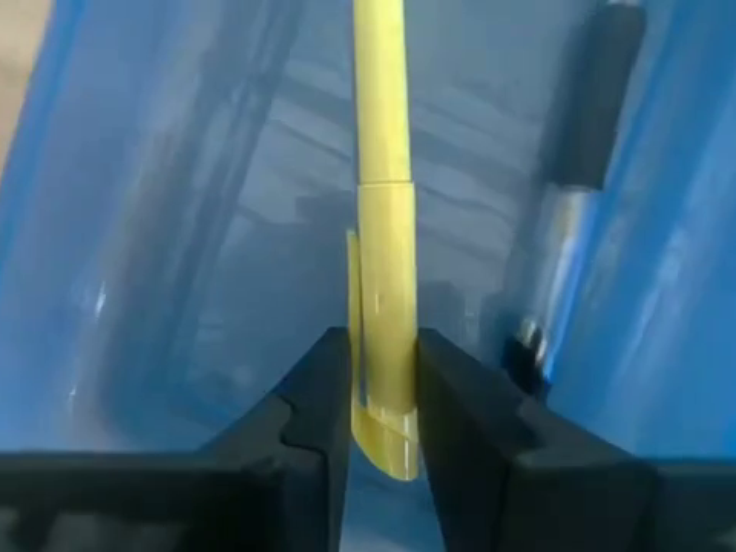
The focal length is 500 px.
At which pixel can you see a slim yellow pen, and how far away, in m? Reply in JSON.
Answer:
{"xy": [381, 230], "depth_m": 0.099}

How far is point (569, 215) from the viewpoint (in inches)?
4.62

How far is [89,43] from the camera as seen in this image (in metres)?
0.111

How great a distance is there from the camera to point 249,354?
4.60 inches

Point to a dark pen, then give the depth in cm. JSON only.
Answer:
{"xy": [583, 170], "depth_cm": 11.3}

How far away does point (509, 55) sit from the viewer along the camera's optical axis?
0.115 metres

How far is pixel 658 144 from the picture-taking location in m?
0.117

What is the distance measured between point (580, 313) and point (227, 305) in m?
0.083

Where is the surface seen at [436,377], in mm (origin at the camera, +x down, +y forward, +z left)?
(18, 86, -12)

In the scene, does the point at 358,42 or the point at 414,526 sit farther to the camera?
the point at 414,526

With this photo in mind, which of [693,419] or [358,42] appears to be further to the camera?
[693,419]

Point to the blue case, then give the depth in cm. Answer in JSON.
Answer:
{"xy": [126, 292], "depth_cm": 11.5}

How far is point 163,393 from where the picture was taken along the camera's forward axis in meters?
0.116

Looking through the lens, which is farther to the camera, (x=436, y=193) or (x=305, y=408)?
(x=436, y=193)

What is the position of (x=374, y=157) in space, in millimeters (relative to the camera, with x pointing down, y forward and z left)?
(-24, 99, -1)

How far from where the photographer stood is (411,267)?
101 millimetres

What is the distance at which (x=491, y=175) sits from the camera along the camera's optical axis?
11.6cm

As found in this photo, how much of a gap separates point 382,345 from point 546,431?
0.041m

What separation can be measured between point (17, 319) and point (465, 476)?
0.109 m

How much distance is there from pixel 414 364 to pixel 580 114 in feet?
0.222
